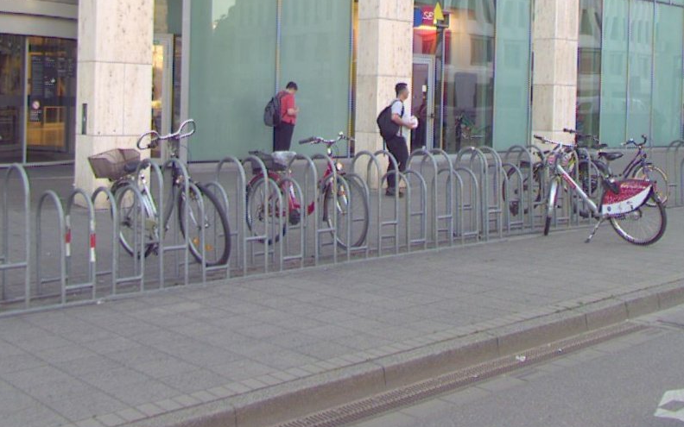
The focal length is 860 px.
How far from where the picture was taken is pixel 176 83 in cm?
1656

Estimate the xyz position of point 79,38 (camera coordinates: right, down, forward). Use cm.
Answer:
(-339, -217, 1072)

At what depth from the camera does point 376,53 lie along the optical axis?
13996mm

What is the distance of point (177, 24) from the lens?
648 inches

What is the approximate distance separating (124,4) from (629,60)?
61.2ft

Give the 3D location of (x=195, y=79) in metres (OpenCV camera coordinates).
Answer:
(-2.70, -2.36, 15.41)

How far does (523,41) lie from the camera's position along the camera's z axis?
72.2 ft

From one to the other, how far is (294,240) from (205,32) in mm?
7621

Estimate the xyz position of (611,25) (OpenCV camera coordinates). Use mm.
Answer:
(7742, -5248, 24779)

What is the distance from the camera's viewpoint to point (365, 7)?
14077mm

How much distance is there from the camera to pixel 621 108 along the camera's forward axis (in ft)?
83.9

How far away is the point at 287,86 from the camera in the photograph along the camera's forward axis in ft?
53.2

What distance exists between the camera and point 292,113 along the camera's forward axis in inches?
631

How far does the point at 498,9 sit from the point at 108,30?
42.1 ft

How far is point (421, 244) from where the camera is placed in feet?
29.5

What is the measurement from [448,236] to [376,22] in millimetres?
5609
